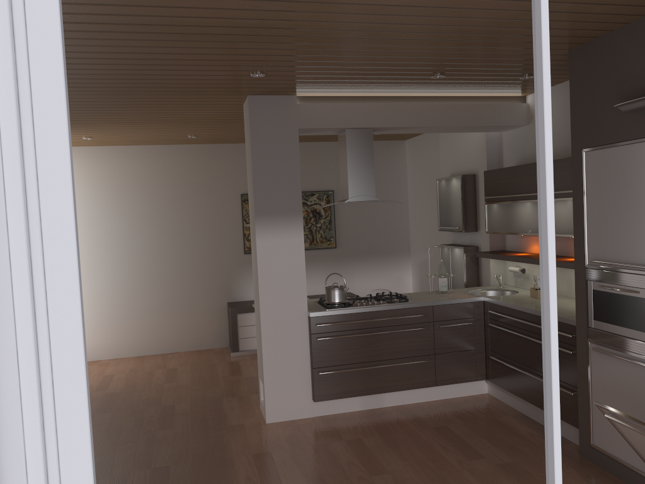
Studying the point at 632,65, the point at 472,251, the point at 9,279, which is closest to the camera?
the point at 9,279

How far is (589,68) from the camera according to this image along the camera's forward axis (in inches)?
137

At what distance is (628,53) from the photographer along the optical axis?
125 inches

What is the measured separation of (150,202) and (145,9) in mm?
4827

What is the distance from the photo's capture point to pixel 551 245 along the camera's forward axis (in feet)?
4.30

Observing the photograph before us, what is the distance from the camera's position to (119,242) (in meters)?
7.10

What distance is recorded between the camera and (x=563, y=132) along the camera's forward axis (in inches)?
183

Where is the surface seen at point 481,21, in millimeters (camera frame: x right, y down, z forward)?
(848, -1178, 2979)

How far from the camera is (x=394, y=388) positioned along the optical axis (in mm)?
4818

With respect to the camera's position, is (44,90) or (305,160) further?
(305,160)

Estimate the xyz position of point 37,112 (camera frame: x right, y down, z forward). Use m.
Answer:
(-0.53, -0.24, 1.04)

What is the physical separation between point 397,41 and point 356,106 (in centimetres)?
147

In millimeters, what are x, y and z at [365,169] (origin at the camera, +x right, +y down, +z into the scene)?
(374, -631, 4843)

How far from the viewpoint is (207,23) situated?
2810 mm

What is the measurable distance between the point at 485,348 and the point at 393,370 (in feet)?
2.90

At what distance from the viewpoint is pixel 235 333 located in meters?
6.96

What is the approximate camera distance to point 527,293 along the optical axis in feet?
16.5

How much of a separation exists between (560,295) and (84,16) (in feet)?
13.6

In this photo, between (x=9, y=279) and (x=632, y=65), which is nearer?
(x=9, y=279)

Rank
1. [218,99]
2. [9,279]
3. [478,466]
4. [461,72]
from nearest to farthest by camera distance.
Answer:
[9,279] → [478,466] → [461,72] → [218,99]

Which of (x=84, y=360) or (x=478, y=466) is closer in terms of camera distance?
(x=84, y=360)

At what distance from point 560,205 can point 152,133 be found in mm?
4272

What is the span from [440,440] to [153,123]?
13.0 ft
